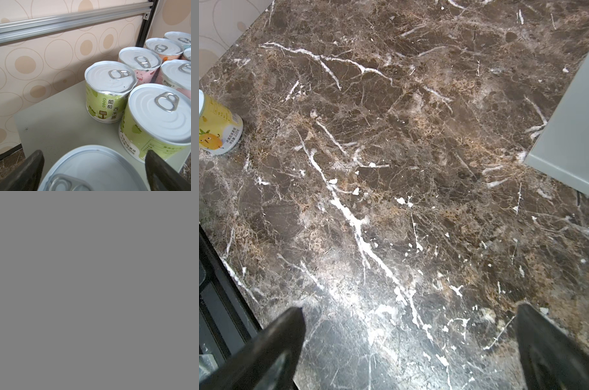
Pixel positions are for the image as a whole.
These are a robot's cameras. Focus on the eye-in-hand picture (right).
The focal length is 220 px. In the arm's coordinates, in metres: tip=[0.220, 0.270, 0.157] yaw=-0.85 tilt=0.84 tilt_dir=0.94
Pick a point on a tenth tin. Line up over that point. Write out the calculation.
Tenth tin: pixel (202, 121)
Going straight down, the gripper lands at: (440, 292)
Error right in the image ≈ -0.326 m
Error up in the image ≈ 0.216 m
Image right, in the arm's axes = (cos(yaw), sin(yaw)) = (cos(-0.85), sin(-0.85)) = (0.660, -0.751)
Image up, in the arm's axes = (-sin(yaw), cos(yaw)) = (0.751, 0.660)
Move = error right · image right + error up · image up = -0.326 · (0.660, -0.751) + 0.216 · (0.751, 0.660) = (-0.053, 0.387) m
Goal = tip + move = (0.220, 0.270) + (-0.053, 0.387) = (0.167, 0.657) m
Distance to move = √((-0.053)² + 0.387²) = 0.391 m
Lined up before the move (within 0.02 m)? 0.391 ≥ 0.02, so no
